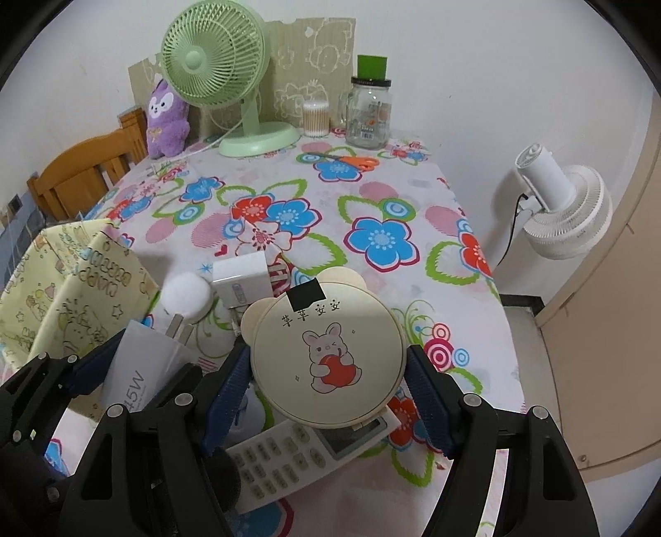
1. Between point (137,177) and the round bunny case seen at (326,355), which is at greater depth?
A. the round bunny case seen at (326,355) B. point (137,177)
B
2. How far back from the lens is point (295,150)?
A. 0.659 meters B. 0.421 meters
B
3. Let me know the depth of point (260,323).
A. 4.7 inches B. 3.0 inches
A
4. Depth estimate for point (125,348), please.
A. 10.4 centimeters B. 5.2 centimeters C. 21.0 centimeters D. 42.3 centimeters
A
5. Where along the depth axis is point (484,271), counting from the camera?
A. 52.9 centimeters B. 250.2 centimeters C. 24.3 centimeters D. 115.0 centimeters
C
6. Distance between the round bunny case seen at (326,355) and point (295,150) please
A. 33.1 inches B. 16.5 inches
B
